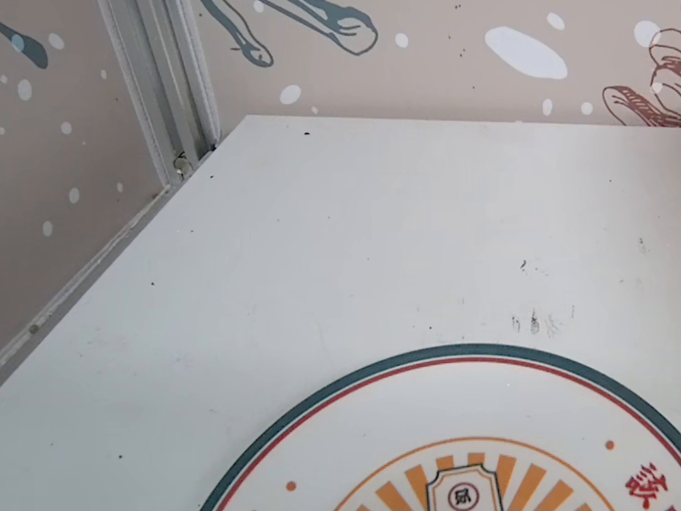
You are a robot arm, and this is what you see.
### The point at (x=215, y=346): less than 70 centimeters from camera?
Yes.

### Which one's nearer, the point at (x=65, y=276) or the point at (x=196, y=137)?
I'd say the point at (x=65, y=276).

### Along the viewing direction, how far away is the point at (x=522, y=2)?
The point at (x=522, y=2) sits about 42.9 centimeters away.

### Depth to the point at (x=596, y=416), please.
22.8 centimeters, roughly.

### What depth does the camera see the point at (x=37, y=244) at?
That's 44.3 centimeters.

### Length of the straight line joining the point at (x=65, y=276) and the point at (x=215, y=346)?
18.4 centimeters or so.

